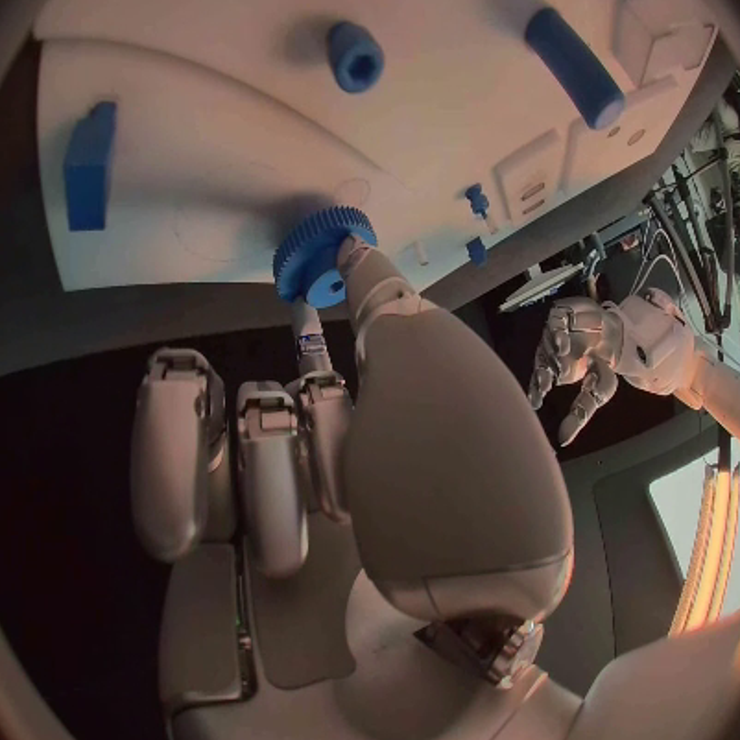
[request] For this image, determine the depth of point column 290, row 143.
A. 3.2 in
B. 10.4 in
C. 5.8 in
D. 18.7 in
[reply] A
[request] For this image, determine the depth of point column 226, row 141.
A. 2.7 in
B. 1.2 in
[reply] A
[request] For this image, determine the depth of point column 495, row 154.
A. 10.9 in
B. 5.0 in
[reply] B
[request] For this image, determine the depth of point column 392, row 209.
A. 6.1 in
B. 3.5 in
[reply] A
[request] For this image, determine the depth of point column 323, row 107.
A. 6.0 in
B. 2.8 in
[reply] B
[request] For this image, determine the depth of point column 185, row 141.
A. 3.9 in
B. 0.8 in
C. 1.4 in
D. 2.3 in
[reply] D
